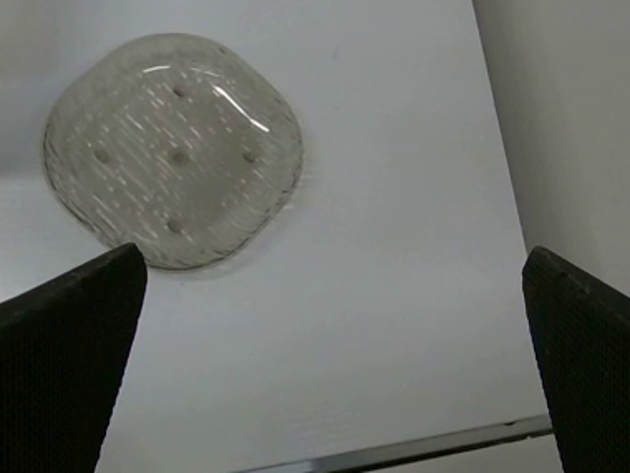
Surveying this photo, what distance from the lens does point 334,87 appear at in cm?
44.5

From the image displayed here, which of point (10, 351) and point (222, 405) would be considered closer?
point (10, 351)

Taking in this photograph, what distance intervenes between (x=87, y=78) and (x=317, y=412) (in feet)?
0.82

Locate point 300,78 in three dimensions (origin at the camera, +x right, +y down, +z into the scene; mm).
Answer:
(-9, -108, 442)

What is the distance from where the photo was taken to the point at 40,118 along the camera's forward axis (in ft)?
1.31

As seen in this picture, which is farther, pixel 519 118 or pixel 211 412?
pixel 519 118

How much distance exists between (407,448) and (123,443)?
6.50 inches

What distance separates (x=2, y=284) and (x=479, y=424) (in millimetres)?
297

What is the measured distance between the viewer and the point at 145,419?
0.38 m

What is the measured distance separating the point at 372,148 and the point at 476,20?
144mm

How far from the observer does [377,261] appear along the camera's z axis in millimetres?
426

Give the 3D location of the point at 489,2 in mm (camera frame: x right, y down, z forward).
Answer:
(137, -183, 488)

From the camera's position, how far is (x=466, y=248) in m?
0.44

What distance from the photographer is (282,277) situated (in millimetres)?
411

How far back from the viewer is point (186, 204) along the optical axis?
1.330 ft

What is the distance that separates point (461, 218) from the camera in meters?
0.45

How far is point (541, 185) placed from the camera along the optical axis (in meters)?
0.46

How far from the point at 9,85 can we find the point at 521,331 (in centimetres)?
36.2

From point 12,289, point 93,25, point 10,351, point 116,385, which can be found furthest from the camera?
point 93,25

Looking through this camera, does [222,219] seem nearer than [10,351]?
No

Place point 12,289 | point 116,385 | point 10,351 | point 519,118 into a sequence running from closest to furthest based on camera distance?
point 10,351, point 116,385, point 12,289, point 519,118

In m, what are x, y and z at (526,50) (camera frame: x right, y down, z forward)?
(0.159, -0.139, 0.469)

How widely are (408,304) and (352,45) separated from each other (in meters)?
0.19
